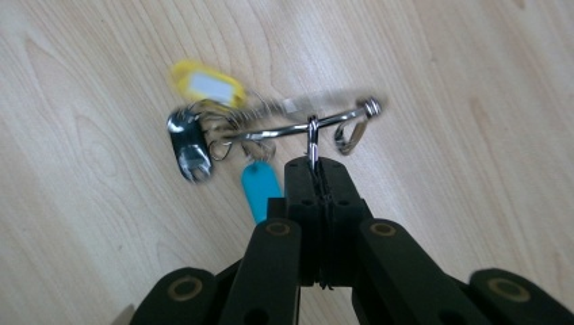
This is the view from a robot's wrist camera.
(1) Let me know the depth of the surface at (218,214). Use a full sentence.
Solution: The range from the camera to the surface at (218,214) is 7.5 in.
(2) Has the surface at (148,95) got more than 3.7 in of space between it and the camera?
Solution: Yes.
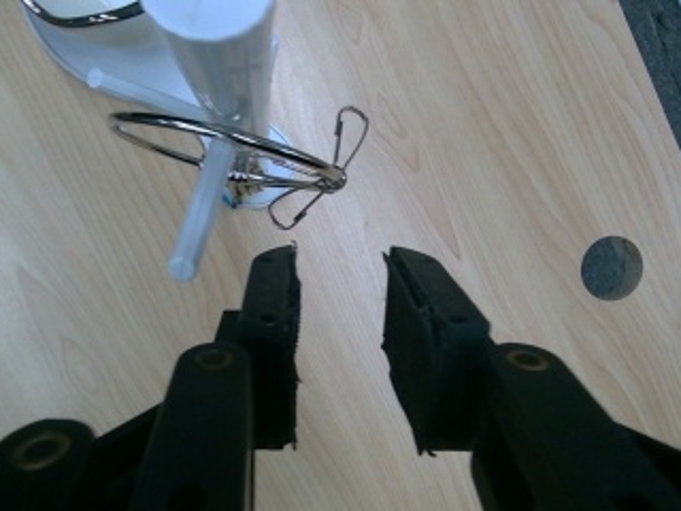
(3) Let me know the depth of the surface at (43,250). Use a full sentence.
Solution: The range from the camera to the surface at (43,250) is 11.8 in.
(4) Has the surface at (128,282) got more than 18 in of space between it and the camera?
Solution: No.
